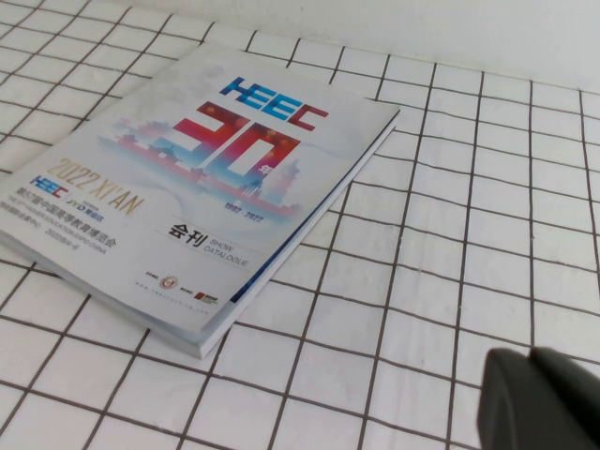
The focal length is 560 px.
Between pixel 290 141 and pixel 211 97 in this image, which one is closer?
pixel 290 141

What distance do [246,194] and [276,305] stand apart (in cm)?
10.1

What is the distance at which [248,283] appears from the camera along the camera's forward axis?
0.376 m

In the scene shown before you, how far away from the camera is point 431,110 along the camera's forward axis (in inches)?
21.40

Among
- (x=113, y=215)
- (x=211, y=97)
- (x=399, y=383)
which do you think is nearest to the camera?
(x=399, y=383)

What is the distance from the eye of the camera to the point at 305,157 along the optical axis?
0.472 meters

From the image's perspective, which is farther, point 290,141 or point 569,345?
point 290,141

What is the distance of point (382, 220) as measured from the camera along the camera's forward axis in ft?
1.449

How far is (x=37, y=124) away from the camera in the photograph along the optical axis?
19.49 inches

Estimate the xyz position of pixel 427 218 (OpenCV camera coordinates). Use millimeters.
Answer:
(105, -17, 445)

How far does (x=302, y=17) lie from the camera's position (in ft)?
1.964

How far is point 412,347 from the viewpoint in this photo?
1.203 ft

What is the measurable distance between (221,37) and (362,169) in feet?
0.800

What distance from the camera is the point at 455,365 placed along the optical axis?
36.0cm

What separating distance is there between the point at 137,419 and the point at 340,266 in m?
0.171

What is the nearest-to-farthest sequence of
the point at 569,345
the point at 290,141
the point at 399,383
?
the point at 399,383
the point at 569,345
the point at 290,141

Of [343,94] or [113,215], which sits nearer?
[113,215]

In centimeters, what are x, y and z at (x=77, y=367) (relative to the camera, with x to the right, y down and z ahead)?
(-13.2, 7.8, 34.3)

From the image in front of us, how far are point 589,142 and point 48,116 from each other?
0.489 m

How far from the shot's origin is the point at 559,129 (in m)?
0.531

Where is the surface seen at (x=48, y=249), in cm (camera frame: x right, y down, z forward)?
(-17.1, 0.7, 39.2)

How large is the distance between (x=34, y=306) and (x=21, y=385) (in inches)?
2.26

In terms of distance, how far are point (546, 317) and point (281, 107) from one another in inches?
11.23
